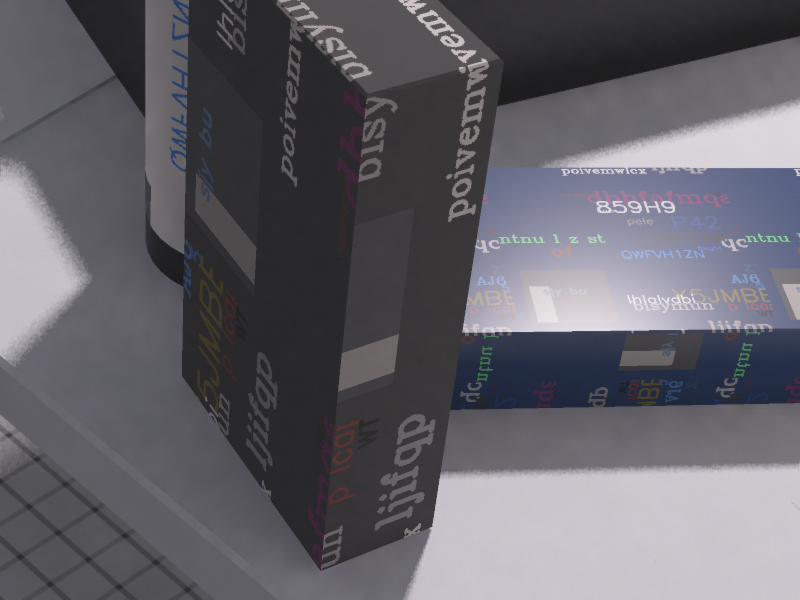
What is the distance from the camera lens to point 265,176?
495 millimetres

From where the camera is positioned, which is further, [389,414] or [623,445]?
[623,445]

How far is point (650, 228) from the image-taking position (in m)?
0.628

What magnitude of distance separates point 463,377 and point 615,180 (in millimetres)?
105

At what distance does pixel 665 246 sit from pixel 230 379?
0.161m

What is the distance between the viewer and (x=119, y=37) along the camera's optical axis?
708 mm

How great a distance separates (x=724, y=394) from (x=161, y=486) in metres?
0.191

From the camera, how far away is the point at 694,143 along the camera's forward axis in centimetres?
72.9

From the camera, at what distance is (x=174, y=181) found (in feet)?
1.994

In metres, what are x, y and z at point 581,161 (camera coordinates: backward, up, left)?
(-0.713, 0.054, -0.071)

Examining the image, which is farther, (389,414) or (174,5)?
(174,5)

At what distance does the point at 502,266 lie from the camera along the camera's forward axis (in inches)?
23.82

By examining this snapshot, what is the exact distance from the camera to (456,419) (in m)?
0.598

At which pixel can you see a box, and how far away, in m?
(333, 249), 0.471 m

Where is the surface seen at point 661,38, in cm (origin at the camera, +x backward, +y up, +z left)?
(-75.3, 10.8, -10.8)

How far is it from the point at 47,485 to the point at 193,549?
0.907 metres

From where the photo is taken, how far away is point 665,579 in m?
0.554

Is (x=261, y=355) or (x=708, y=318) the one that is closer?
(x=261, y=355)
